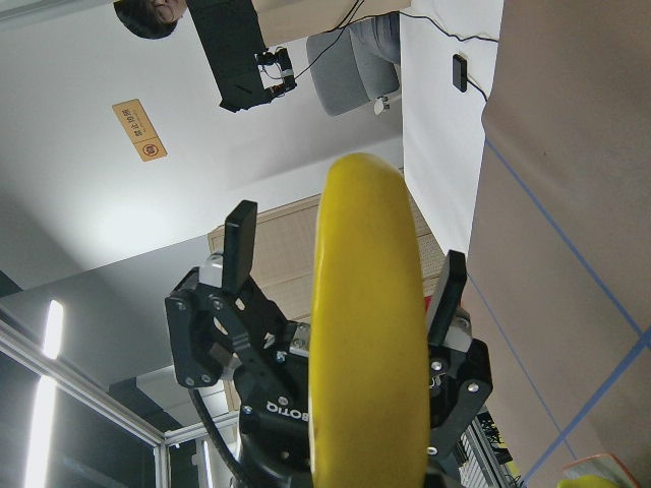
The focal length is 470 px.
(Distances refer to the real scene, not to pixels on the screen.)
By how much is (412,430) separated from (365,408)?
0.015 metres

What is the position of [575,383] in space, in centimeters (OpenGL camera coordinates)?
(40.3, -22.9, -75.7)

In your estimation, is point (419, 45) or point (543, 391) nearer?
point (543, 391)

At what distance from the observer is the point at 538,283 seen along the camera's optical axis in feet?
2.541

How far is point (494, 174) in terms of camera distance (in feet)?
2.653

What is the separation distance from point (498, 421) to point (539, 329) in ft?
1.725

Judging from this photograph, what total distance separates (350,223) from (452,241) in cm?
140.9

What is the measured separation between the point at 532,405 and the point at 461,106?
0.679 metres

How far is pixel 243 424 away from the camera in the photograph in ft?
0.834

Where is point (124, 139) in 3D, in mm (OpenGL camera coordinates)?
(-1203, 615, -2805)

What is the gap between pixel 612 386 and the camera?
2.134 ft

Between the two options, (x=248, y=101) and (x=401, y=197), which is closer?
(x=401, y=197)

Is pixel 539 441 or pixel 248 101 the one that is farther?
pixel 248 101

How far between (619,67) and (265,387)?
46.2 cm

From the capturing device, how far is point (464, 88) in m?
1.059

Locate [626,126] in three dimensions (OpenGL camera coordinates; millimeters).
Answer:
(307, 119, -479)

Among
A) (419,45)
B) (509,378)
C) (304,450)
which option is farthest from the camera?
(419,45)

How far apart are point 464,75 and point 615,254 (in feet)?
2.008

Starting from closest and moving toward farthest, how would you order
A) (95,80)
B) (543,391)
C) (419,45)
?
(543,391) → (419,45) → (95,80)

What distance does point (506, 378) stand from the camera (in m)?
1.078

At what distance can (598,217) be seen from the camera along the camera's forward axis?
56.8cm

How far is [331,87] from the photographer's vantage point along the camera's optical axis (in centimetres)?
253.6

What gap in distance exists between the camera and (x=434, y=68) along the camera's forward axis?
1.191 meters
